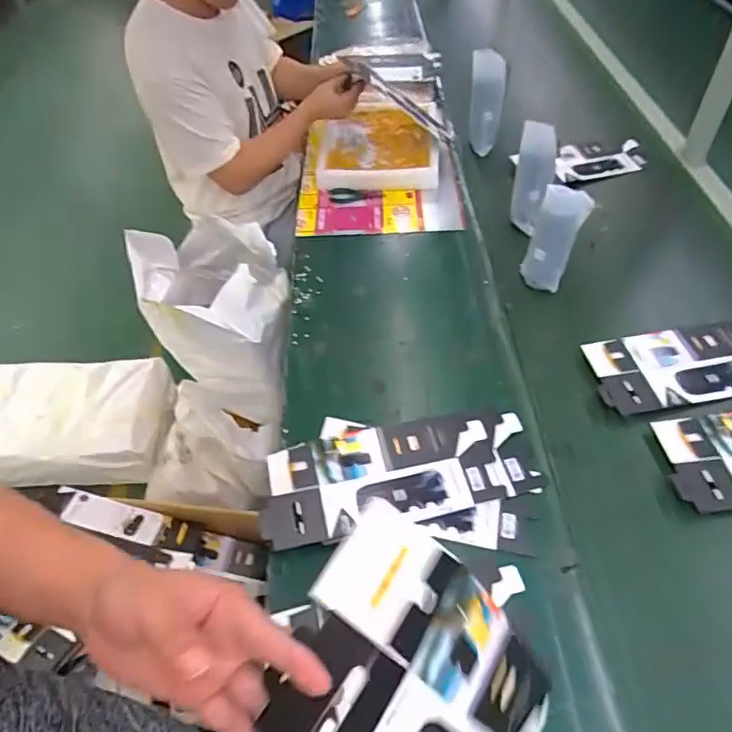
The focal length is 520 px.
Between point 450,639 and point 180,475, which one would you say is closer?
point 450,639

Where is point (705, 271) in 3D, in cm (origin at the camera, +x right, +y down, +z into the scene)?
(102.9, -28.6, 157.4)

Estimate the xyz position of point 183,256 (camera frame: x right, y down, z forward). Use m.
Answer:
(-0.472, -0.284, 1.344)

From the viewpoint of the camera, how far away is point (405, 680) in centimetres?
30.6

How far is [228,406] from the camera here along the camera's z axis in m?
1.321

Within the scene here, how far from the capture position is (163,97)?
1.145 meters

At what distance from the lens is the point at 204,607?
1.009ft

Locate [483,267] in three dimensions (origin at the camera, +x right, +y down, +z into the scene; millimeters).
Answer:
(229, -192, 1012)

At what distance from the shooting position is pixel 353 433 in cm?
77.3

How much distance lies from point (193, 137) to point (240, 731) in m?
1.172

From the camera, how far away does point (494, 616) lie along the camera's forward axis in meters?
0.371

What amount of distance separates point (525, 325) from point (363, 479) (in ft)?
1.503

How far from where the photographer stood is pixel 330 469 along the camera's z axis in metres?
0.733

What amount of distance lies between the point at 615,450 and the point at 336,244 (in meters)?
0.682

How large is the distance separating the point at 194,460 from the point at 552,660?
1072mm

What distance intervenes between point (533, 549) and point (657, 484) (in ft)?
0.692

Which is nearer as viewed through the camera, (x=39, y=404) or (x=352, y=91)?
(x=352, y=91)

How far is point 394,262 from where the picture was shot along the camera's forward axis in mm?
1092

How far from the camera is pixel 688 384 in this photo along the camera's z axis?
84.0 centimetres

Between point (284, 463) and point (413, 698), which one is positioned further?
point (284, 463)

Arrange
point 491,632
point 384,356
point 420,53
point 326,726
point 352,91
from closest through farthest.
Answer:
point 326,726, point 491,632, point 384,356, point 352,91, point 420,53

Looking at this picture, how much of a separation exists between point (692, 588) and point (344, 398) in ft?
1.809

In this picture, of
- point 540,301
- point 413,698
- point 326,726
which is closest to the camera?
point 326,726
